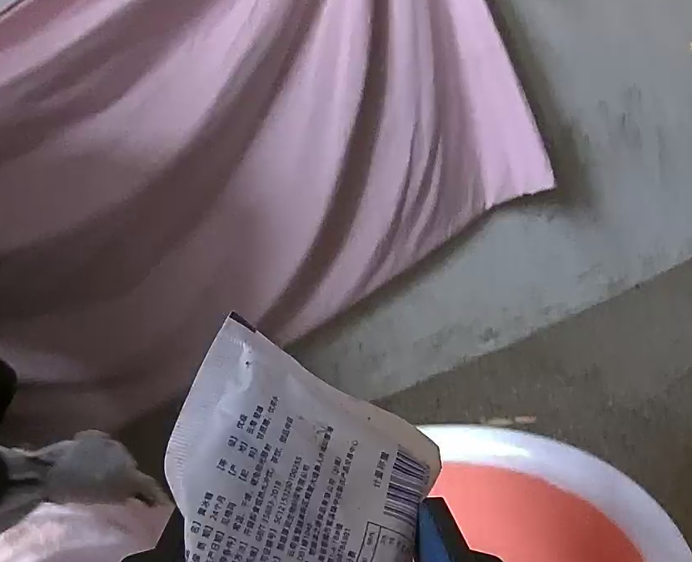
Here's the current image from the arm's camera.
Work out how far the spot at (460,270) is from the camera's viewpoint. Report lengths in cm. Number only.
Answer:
124.6
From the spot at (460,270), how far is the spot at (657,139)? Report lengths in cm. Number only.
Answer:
87.2
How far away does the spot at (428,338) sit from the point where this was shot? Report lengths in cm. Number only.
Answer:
125.7
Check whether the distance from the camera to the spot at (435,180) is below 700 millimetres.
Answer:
No
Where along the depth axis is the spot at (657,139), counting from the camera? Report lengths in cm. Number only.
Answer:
139.6
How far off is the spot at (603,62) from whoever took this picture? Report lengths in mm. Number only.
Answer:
1281
